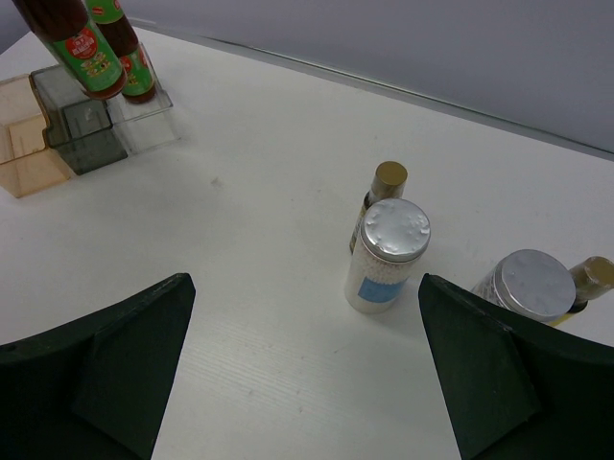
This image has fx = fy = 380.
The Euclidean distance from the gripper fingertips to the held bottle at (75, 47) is 35.4 centimetres.
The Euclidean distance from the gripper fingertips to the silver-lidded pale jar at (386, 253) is 16.9 centimetres.
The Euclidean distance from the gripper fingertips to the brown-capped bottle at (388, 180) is 20.8 centimetres.
